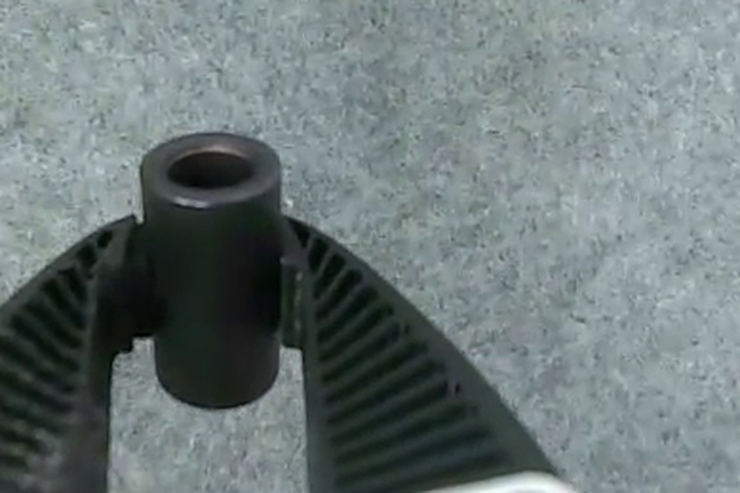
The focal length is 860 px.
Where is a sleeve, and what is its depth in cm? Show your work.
Pixel: (212, 313)
Edge pixels: (214, 132), (214, 408)
Size in pixels = 408 - 132 = 276 px
Actual size ≈ 4.3 cm
Depth = focal length * actual size / size in pixels = 860 * 4.3 / 276 = 13.4 cm
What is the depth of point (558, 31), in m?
0.299
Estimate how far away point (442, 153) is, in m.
0.281
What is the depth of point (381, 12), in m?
0.286
